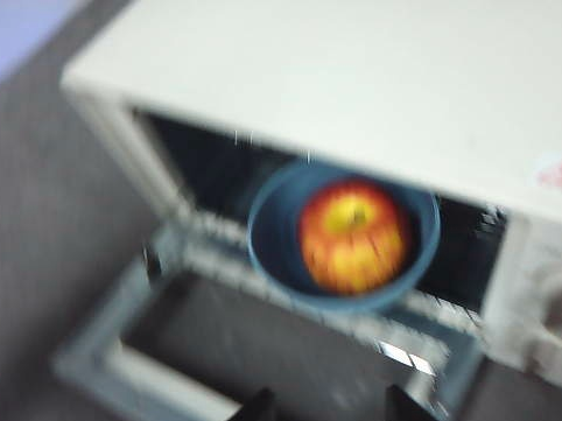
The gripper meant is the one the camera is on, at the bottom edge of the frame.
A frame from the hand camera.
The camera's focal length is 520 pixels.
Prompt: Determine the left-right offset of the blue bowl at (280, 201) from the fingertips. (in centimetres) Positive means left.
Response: 3.1

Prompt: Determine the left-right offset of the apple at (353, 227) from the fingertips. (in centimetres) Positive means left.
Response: -1.5

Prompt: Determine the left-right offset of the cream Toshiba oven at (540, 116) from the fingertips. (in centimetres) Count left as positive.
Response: -10.0

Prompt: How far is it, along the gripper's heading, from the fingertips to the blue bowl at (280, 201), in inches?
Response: 9.2

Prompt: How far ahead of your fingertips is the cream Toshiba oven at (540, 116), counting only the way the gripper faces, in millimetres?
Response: 155

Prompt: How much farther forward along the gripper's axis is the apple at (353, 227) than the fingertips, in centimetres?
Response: 19.8

